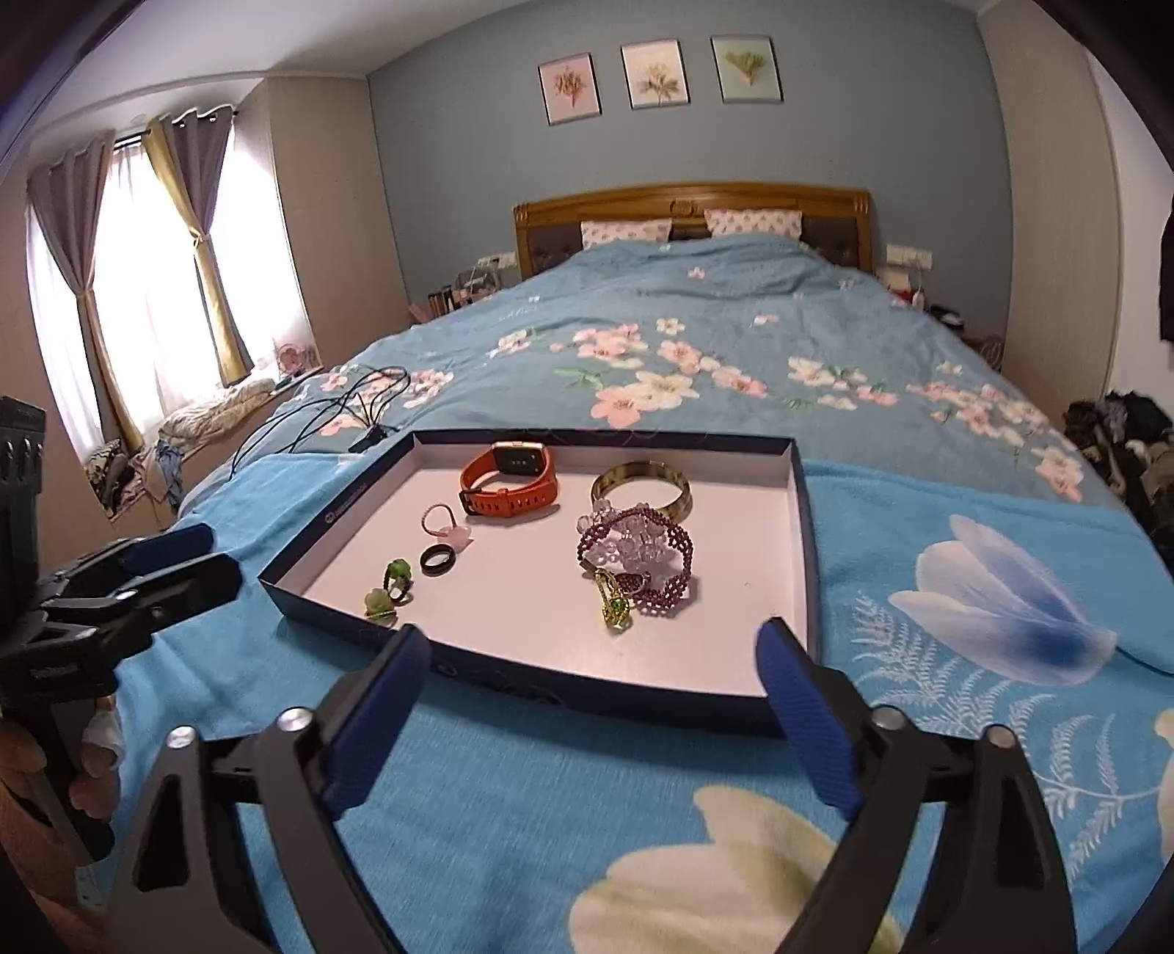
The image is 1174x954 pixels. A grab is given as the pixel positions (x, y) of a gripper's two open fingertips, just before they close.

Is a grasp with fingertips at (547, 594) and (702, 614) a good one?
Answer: No

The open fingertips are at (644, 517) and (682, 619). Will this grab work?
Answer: Yes

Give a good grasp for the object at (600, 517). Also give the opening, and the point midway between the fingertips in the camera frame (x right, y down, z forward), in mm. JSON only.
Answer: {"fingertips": [[564, 542], [707, 569]], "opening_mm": 80, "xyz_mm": [22, 24, 232]}

